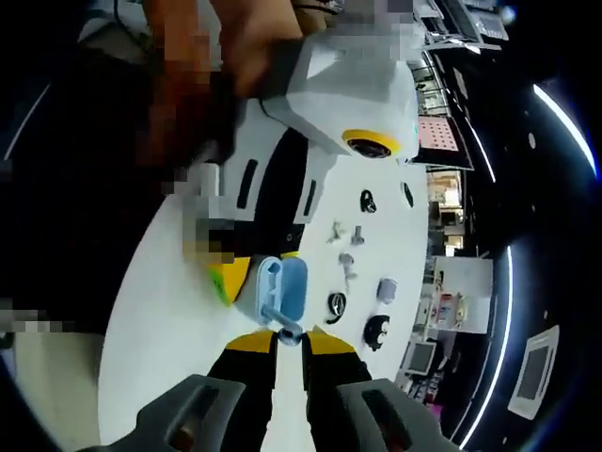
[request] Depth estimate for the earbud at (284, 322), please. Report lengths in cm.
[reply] 12.0 centimeters
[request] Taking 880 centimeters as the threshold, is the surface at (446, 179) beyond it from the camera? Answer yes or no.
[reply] no
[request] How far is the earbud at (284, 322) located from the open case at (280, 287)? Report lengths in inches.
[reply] 1.1 inches
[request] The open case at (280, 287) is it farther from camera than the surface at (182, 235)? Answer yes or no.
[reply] yes
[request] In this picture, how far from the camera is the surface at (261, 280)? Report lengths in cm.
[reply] 12.3 centimeters
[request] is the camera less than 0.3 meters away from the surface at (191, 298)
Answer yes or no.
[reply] yes
